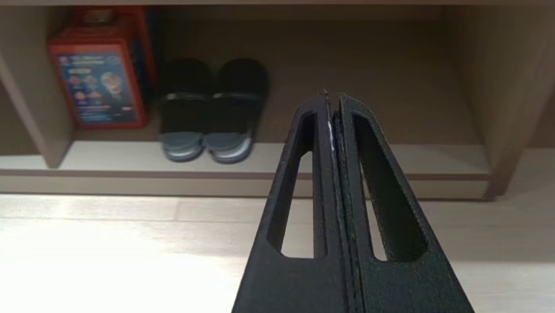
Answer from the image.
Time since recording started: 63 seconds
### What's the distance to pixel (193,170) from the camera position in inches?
The camera is 35.4in from pixel (193,170).

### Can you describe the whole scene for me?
A black two-fingered gripper points toward a low, open wooden compartment. Inside are a pair of dark slippers and a red container with a blue printed label, and a brightly lit pale floor lies in front.

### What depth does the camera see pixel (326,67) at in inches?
Estimated at 42.8in.

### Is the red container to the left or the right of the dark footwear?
Left

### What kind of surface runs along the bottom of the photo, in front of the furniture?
A pale, light-coloured floor

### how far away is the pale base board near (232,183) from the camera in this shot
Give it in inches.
Roughly 35.9in from the viewpoint.

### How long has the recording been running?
63 seconds

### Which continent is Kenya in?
Africa

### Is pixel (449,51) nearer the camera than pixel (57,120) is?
no

